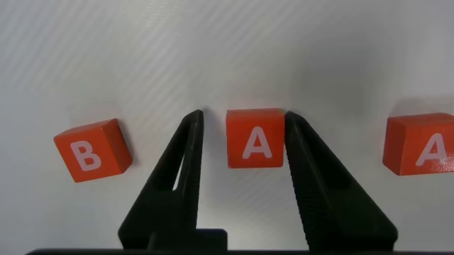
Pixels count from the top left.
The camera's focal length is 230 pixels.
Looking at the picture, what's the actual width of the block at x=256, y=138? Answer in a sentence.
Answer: To fit around the block at x=256, y=138, the fingers should spread 1.1 inches.
